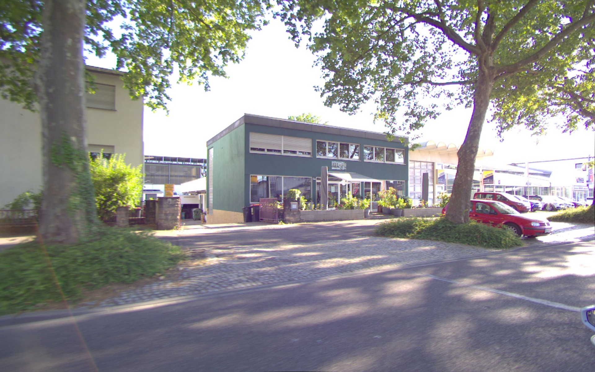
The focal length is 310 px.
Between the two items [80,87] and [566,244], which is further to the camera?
[566,244]

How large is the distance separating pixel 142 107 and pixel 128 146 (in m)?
2.35

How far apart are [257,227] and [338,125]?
533 inches

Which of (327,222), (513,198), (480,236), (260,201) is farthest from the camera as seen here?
(513,198)

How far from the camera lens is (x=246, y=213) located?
1910cm

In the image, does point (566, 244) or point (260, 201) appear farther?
point (260, 201)

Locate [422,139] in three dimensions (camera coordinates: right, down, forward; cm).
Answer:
(1084, -414, 2688)

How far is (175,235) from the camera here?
10.6 meters

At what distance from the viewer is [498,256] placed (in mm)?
7909

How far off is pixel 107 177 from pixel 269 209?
770cm

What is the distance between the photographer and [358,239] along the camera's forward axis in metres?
10.5

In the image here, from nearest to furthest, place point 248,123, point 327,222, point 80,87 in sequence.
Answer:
point 80,87, point 327,222, point 248,123

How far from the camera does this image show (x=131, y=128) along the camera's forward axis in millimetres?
17169

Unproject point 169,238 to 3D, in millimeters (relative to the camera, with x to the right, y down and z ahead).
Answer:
(-4176, 1564, 9817)

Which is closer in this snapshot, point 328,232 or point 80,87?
point 80,87

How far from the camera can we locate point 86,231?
562 centimetres

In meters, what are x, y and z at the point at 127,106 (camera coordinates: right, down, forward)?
(-9.65, -4.38, 17.08)

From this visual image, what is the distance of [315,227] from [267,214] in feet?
14.9

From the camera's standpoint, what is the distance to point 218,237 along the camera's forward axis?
33.5 ft

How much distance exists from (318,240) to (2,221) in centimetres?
1108

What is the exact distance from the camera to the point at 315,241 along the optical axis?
963cm

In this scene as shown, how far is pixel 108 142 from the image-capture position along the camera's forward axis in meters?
16.6

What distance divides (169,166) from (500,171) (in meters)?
57.8
